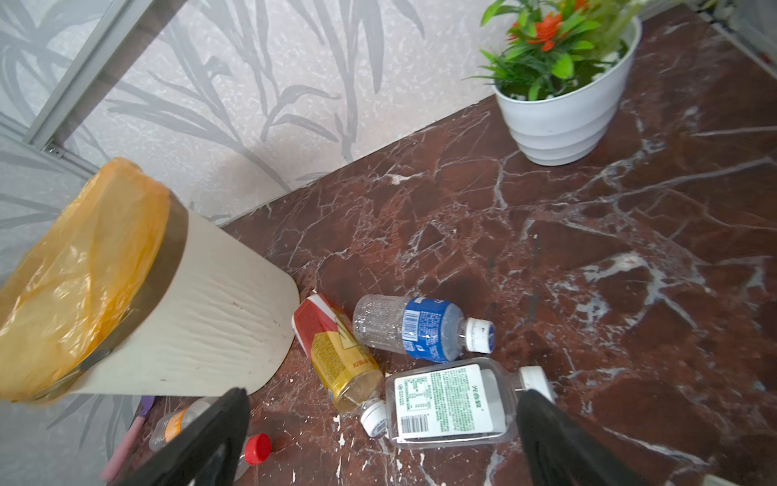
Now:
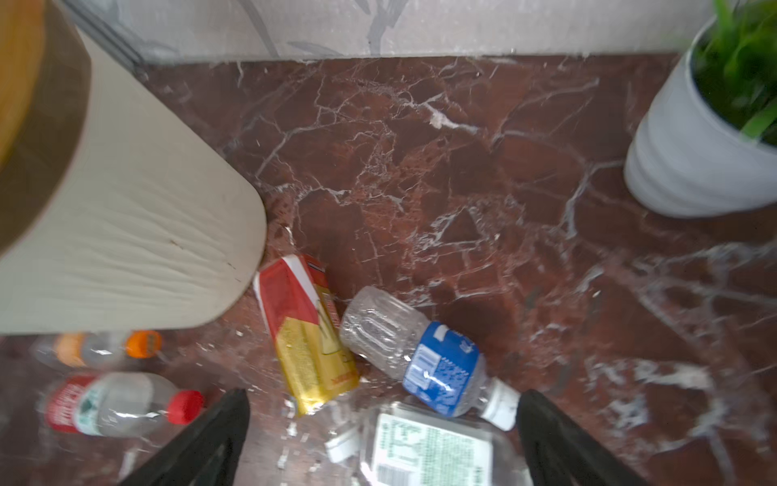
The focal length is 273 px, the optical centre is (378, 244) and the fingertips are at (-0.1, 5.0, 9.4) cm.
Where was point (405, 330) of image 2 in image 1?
[394, 307]
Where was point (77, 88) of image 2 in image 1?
[183, 223]
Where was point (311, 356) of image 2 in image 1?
[335, 352]
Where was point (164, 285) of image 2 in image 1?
[233, 337]
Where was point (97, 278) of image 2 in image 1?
[194, 330]
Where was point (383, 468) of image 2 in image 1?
[405, 420]
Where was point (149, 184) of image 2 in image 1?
[219, 267]
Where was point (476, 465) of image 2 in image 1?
[472, 386]
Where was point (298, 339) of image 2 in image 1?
[325, 345]
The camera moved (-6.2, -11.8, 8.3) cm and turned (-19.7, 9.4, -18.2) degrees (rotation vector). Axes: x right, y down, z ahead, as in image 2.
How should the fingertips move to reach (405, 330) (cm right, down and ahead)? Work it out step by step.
In image 1: (394, 307)
Lens distortion: small
With the camera's turn undone = (394, 307) rotated by (19.7, -9.4, 18.2) degrees = (344, 208)
Disparity in y = 208 − 330 = -122 px
Pixels from centre = 208 − 244 = -36 px
Depth = (focal length × move down − pixels from centre × move ahead) / disparity = (273 × (-11.8) − (-36) × 8.3) / (-122) = (-3221.4 − (-298.8)) / (-122) = -2922.6 / (-122) = 24.0 cm
Right of the camera ≈ 2.4 cm
Down from the camera ≈ 7.0 cm
From the fingertips = (right, down, depth) − fingertips = (2.4, 7.0, 24.0) − (-0.1, 5.0, 9.4) = (2.5, 2.0, 14.6) cm
Between the fingers? no
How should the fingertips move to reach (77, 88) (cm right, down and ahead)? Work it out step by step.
In image 1: (183, 223)
Lens distortion: small, but non-square pixels can throw off triangulation
Depth ≈ 17.6 cm
Right of the camera ≈ -19.4 cm
Down from the camera ≈ -9.5 cm
From the fingertips = (right, down, depth) − fingertips = (-19.4, -9.5, 17.6) − (-0.1, 5.0, 9.4) = (-19.3, -14.5, 8.2) cm
Between the fingers? no
